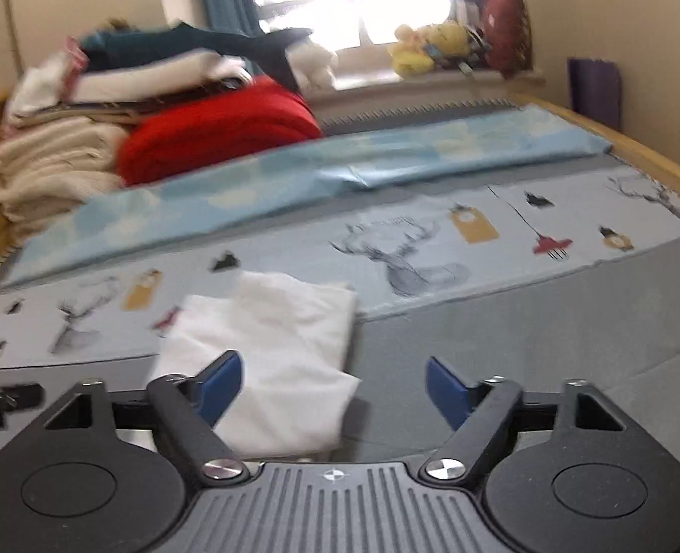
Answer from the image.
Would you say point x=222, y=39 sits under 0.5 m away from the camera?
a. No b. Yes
a. No
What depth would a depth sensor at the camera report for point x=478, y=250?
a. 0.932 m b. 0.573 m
b. 0.573 m
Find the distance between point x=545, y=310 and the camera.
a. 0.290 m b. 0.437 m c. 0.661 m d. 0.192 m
b. 0.437 m
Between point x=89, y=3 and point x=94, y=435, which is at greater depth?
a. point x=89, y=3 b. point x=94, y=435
a. point x=89, y=3
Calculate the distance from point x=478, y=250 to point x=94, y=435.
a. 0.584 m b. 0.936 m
a. 0.584 m
